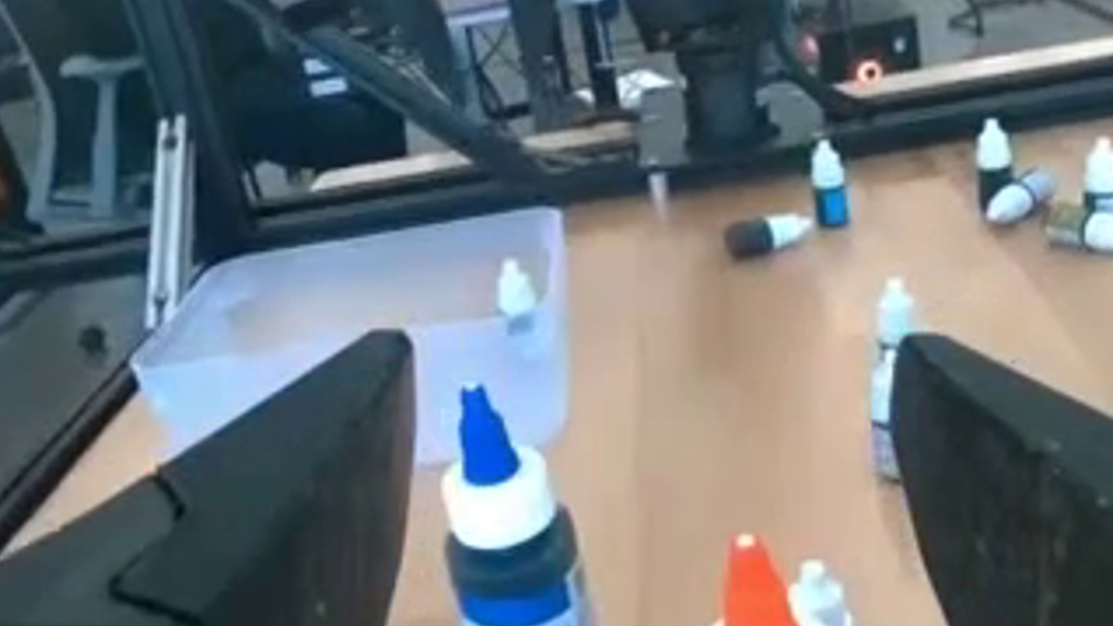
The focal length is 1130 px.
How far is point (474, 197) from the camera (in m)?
0.779
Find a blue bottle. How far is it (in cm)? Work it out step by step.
Pixel: (512, 540)
Edge pixels: (460, 605), (583, 578)
Apparent size = √((583 - 460)² + (605 - 578)²) = 126 px
Actual size ≈ 3.2 cm
Depth = focal length × actual size / apparent size = 1130 × 3.2 / 126 = 28.7 cm
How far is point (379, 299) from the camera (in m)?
0.583
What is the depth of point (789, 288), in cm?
58.1
